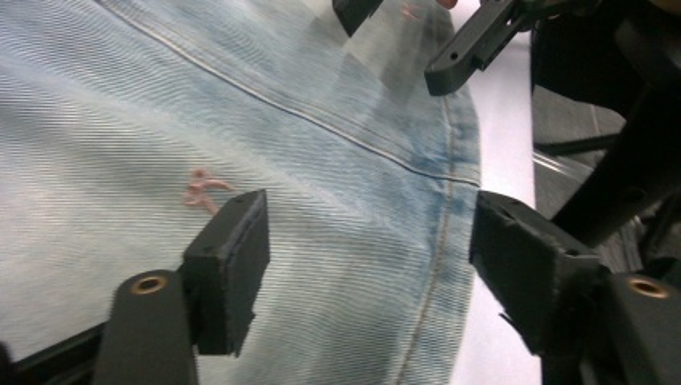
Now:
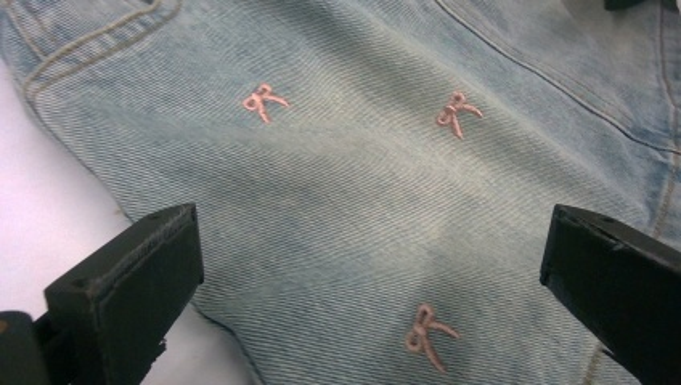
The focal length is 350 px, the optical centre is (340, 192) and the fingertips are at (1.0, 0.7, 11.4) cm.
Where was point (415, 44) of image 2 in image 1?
[145, 110]
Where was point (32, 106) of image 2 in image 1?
out of view
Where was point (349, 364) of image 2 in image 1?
out of view
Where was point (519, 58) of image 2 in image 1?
[285, 104]
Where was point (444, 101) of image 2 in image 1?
[184, 179]
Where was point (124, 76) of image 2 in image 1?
out of view
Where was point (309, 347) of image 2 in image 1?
out of view
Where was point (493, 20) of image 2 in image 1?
[254, 62]
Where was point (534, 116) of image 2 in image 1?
[306, 167]
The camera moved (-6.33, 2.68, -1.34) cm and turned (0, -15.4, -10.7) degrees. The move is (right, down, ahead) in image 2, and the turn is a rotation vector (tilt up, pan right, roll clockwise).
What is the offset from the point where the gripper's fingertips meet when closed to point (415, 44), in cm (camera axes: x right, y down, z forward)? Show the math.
Same point in image 1: (145, 110)
Lens distortion: small
With the camera's turn undone = (145, 110) rotated by (0, 15.4, 10.7) degrees = (270, 95)
Shift in x = 270 - 415 = -145 px
Pixels from centre = 270 - 340 = -70 px
Depth = (focal length * move right - pixels from centre * move ahead) / shift = (350 * (-6.33) - (-70) * (-1.34)) / (-145) = (-2215.5 - 93.8) / (-145) = -2309.3 / (-145) = 15.9 cm
Right of the camera = (x - centre x) * depth / focal length = (415 - 340) * 15.9 / 350 = 3.4 cm
Down from the camera = (y - centre y) * depth / focal length = (44 - 192) * 15.9 / 350 = -6.7 cm
Offset = (right, down, depth) - fingertips = (3.4, -6.7, 15.9) - (1.0, 0.7, 11.4) = (2.4, -7.4, 4.5) cm
Is that point where the fingertips would close? no
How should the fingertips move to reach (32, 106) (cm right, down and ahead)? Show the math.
Same point in image 1: out of view, so can't triangulate
Depth by eye: about 11.3 cm
Right of the camera: about -10.1 cm
Down from the camera: about -2.8 cm
Offset = (right, down, depth) - fingertips = (-10.1, -2.8, 11.3) - (1.0, 0.7, 11.4) = (-11.1, -3.5, -0.1) cm
Is that point where the fingertips would close? no
